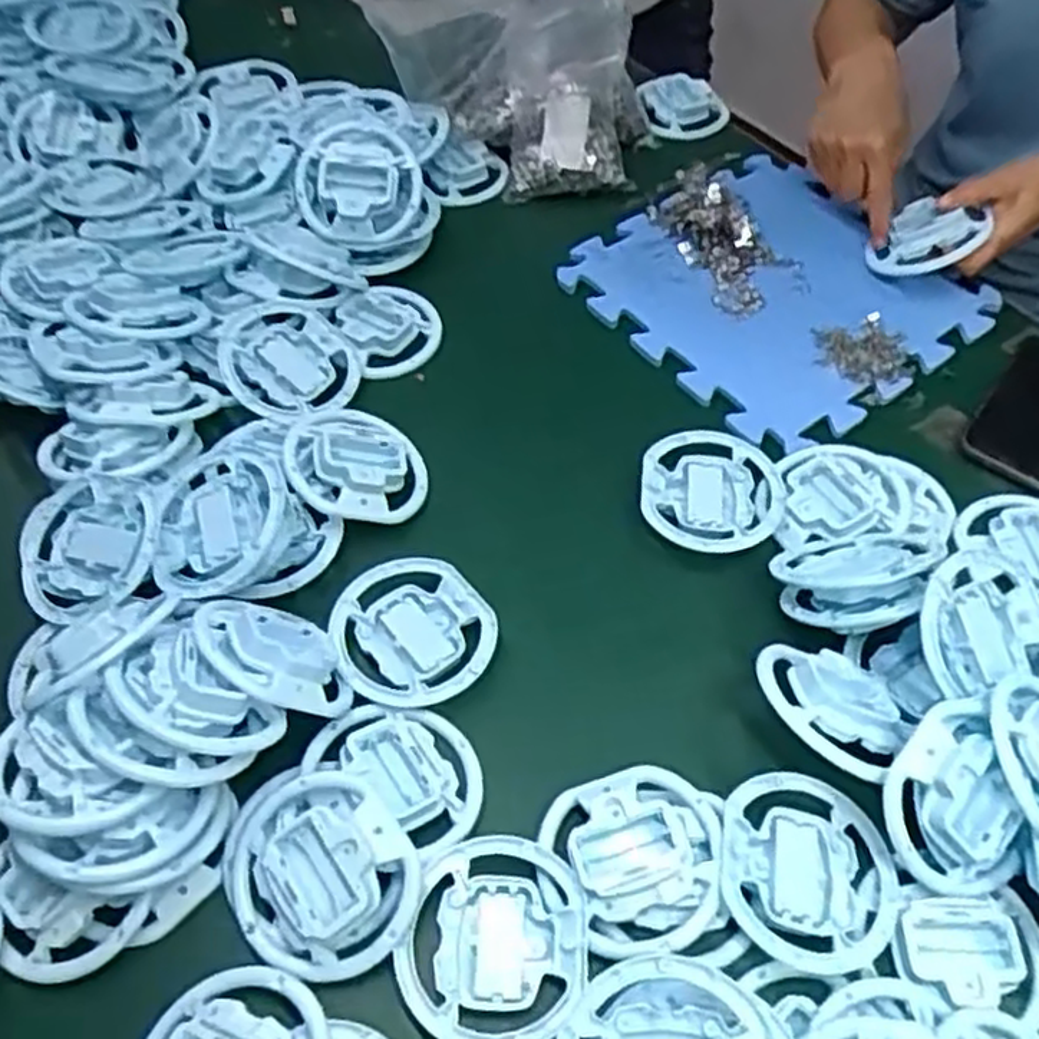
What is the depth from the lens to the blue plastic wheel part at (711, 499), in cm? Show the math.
Edges: (639, 491), (783, 491)
Real size across the view ≈ 10.4 cm
Size in pixels = 783 − 639 = 144 px
Focal length ≈ 950 px
Depth = focal length × real size / size in pixels = 950 × 10.4 / 144 = 68.6 cm
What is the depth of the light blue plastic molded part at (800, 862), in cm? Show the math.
Edges: (810, 776), (810, 974)
Real size across the view ≈ 11.0 cm
Size in pixels = 974 − 776 = 198 px
Depth = focal length × real size / size in pixels = 950 × 11.0 / 198 = 52.8 cm
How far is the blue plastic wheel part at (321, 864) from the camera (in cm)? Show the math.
Edges: (321, 771), (321, 983)
Real size across the view ≈ 11.3 cm
Size in pixels = 983 − 771 = 212 px
Depth = focal length × real size / size in pixels = 950 × 11.3 / 212 = 50.6 cm
